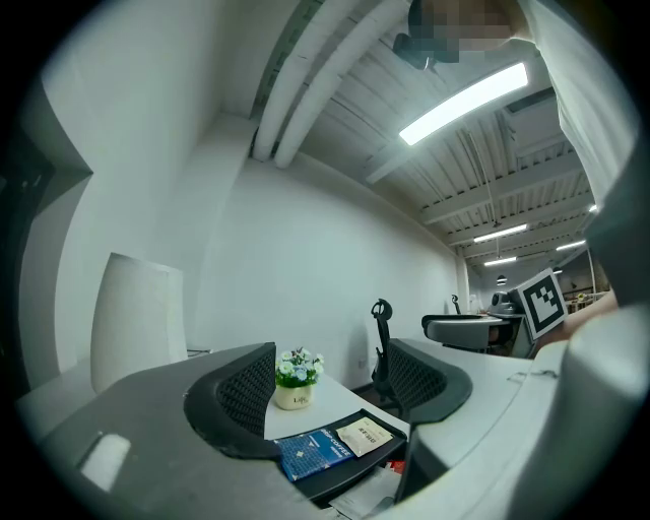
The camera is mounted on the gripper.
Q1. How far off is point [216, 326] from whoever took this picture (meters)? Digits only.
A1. 0.898

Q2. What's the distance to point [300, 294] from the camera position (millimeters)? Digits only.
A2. 1275

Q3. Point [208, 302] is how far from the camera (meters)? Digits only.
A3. 0.903

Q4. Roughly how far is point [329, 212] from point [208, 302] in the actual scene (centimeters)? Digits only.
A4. 136.5

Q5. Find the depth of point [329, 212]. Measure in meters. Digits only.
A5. 1.591

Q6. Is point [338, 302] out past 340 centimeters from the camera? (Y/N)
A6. N

